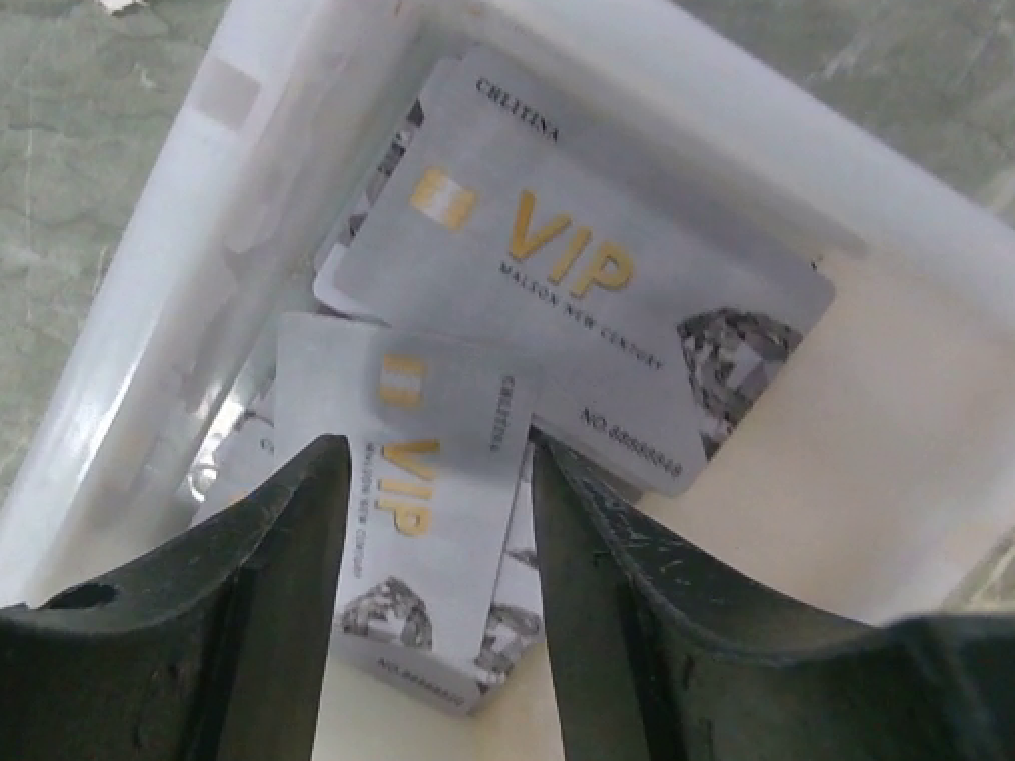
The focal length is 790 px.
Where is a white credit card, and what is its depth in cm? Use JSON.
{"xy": [525, 229], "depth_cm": 14.9}
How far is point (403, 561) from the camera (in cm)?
18.1
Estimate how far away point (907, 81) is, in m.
0.16
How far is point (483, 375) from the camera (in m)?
0.16
